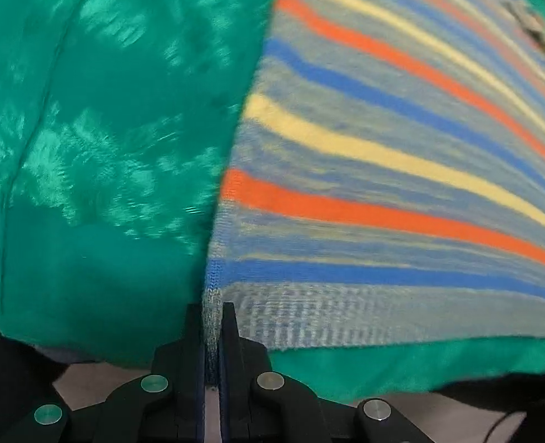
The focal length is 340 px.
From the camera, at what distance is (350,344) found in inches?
5.38

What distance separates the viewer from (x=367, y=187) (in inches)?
5.32

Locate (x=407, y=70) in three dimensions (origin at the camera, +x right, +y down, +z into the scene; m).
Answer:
(0.069, -0.072, 0.149)

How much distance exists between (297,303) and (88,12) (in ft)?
0.445

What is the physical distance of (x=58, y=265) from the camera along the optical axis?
0.319 feet

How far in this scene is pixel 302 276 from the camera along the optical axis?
0.124m

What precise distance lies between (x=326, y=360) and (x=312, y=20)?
0.144m

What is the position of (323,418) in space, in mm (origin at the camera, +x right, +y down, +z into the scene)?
(13, 41, 64)

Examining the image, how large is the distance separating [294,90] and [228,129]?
32 millimetres

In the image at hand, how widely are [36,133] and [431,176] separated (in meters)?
0.163

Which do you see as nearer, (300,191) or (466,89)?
(300,191)

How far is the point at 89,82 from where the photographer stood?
0.100 metres

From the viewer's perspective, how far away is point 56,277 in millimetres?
97

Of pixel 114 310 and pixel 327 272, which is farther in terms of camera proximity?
pixel 327 272

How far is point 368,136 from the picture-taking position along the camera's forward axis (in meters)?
0.137

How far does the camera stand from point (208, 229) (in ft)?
0.367

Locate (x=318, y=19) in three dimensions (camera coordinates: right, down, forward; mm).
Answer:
(25, -90, 135)

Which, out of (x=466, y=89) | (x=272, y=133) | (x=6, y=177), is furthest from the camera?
(x=466, y=89)

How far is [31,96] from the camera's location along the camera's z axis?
9.2cm

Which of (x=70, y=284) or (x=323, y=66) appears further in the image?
(x=323, y=66)

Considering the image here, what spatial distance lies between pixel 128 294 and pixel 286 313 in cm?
5.6

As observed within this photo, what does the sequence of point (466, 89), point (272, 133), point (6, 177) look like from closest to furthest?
point (6, 177) < point (272, 133) < point (466, 89)
